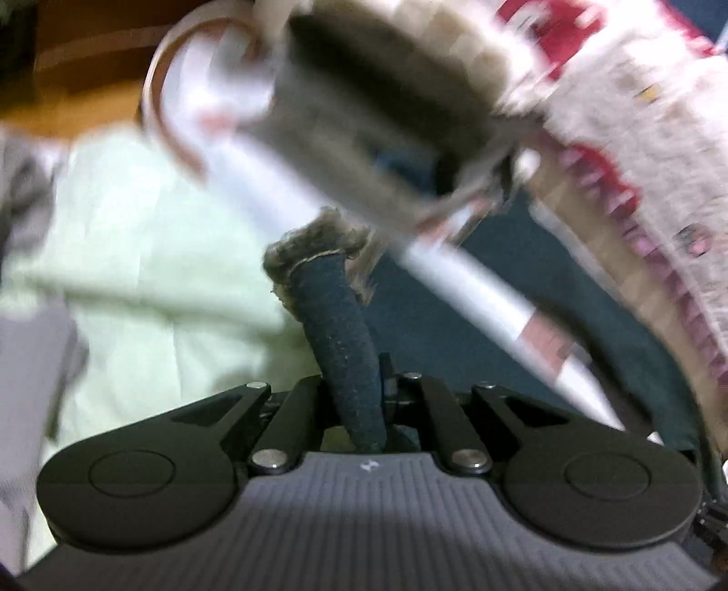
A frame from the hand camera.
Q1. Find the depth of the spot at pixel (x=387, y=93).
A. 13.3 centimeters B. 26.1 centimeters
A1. B.

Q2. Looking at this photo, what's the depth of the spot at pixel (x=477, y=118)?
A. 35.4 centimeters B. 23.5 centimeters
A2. B.

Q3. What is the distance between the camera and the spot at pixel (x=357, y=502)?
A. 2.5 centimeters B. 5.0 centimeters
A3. B.

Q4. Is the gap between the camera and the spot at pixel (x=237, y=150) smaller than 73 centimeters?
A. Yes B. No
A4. A.

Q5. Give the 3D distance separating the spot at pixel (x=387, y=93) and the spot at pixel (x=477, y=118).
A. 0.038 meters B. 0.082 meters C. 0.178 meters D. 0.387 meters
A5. B.

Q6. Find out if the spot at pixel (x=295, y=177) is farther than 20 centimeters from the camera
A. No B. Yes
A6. B.

